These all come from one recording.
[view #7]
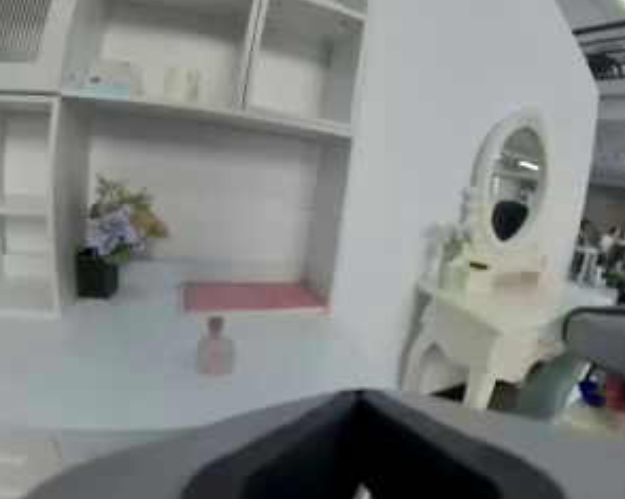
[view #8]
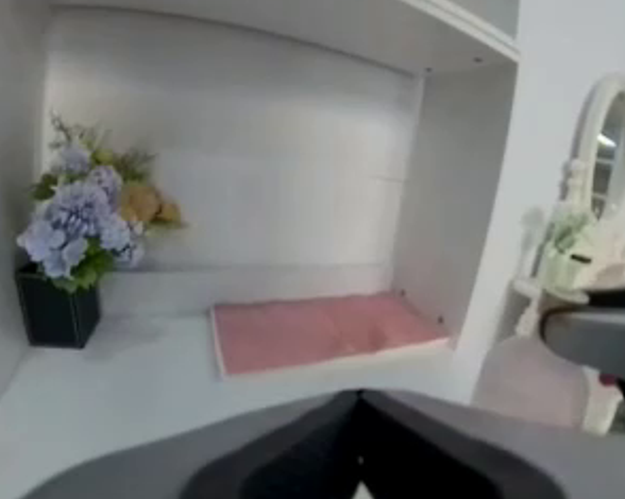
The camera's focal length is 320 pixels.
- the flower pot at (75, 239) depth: 0.316 m
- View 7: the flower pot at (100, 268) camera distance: 0.805 m
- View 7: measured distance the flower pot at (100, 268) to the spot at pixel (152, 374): 0.392 m
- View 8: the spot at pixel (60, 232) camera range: 0.305 m
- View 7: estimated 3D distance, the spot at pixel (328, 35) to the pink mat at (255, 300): 0.823 m
